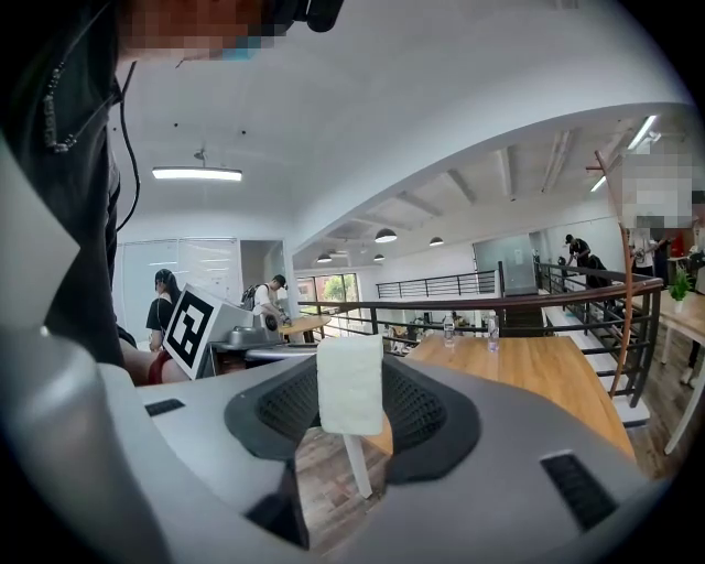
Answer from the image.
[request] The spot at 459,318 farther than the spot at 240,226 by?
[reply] 2.63 m
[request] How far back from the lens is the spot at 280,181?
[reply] 2.88 m
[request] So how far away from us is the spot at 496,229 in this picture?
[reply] 4.32 m
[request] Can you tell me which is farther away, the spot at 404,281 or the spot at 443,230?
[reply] the spot at 404,281
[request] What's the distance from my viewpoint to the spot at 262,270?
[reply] 3.21 m
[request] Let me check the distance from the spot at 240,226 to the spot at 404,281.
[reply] 5.89 m
